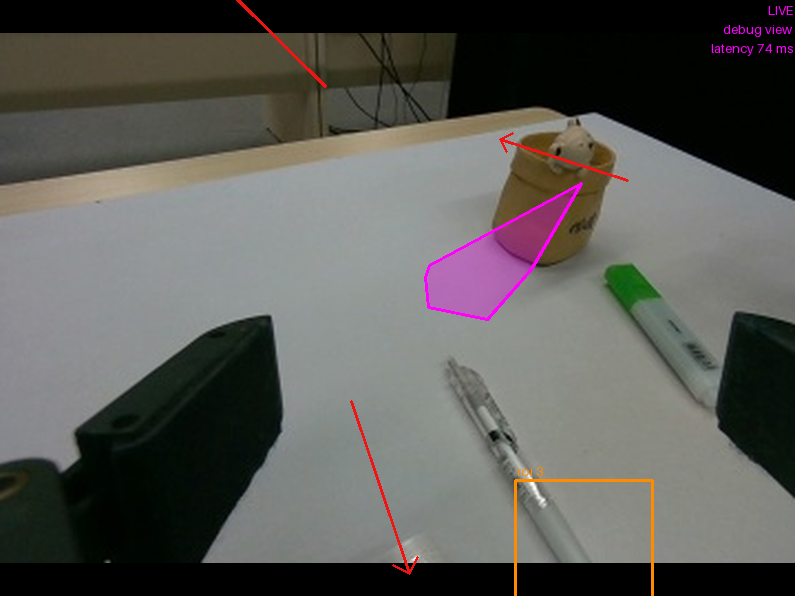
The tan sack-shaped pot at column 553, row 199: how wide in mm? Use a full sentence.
The tan sack-shaped pot at column 553, row 199 measures 69 millimeters across.
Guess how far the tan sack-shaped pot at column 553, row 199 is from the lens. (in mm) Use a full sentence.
From where the picture was taken, the tan sack-shaped pot at column 553, row 199 is about 328 millimeters away.
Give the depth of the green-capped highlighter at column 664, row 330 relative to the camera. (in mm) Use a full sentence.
Measured from the camera, the green-capped highlighter at column 664, row 330 is 297 millimeters away.
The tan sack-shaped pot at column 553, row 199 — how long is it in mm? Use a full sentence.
In real life, the tan sack-shaped pot at column 553, row 199 is about 103 millimeters long.
